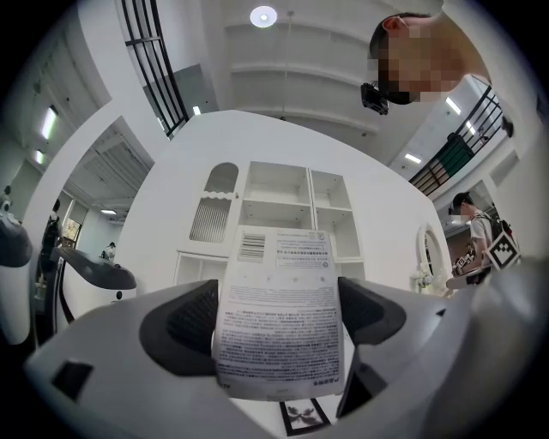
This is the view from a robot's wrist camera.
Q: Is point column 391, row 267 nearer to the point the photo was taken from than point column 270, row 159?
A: yep
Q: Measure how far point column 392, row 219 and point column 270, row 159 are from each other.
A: 1378 millimetres
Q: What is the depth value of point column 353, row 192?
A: 1138 millimetres
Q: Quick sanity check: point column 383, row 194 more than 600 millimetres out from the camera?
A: yep
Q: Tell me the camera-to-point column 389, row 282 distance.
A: 790 millimetres
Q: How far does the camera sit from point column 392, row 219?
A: 1043 millimetres
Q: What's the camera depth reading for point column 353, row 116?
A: 3506 millimetres
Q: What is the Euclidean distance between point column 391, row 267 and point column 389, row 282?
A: 136 millimetres
